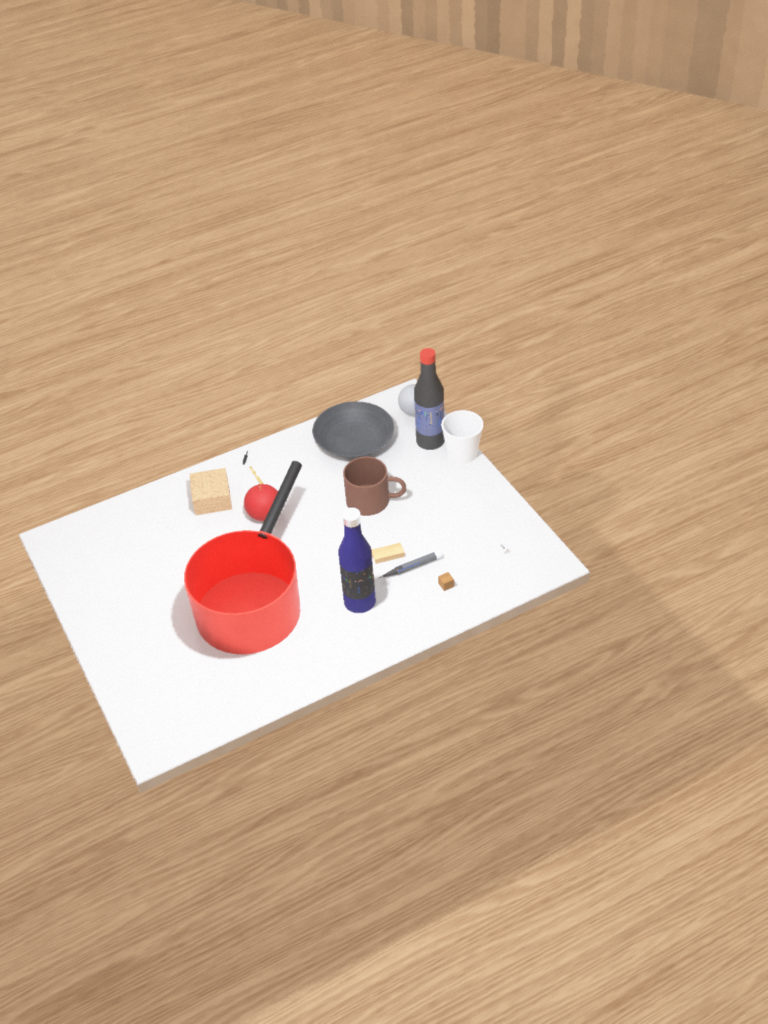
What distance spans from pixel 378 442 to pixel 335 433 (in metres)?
0.097

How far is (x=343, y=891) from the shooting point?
273.4cm

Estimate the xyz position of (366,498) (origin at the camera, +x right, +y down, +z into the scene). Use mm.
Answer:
(-34, -26, 2440)

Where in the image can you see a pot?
(246, 584)

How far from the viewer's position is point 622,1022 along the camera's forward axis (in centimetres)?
250.9

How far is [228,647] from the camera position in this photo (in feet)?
7.358

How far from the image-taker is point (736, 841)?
9.089 ft

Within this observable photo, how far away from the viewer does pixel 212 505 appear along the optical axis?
2488 millimetres

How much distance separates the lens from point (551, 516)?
3.480 m

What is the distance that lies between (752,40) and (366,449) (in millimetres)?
3107

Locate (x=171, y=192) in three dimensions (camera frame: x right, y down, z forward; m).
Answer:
(-0.798, -1.200, 4.741)

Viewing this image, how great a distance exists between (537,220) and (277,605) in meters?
2.692

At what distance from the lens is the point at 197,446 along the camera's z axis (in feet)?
12.305

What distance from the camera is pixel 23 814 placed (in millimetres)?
2906

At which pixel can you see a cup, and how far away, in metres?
(462, 435), 2.588 metres

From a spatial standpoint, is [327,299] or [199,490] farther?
[327,299]

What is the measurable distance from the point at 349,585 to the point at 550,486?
56.19 inches

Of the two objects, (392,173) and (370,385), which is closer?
(370,385)

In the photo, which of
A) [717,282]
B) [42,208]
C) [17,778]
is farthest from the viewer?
[42,208]
